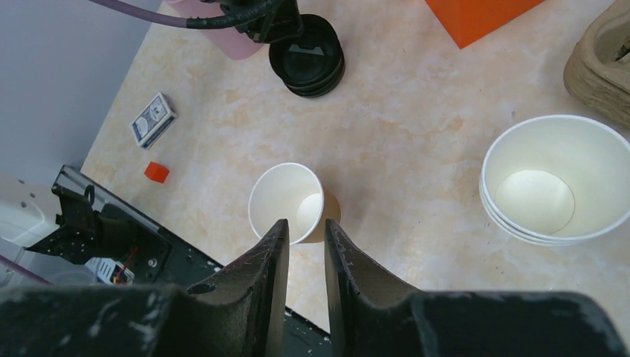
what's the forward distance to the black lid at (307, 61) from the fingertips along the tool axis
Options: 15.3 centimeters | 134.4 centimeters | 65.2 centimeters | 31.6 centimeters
31.6 centimeters
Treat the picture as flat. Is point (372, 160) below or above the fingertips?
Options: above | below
above
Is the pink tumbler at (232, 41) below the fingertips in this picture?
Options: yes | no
no
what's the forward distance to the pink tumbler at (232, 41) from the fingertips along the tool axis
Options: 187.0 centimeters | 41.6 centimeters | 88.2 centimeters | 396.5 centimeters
41.6 centimeters
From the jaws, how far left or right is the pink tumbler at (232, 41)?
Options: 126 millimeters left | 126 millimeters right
126 millimeters left
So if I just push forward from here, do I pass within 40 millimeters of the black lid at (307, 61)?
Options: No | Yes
No
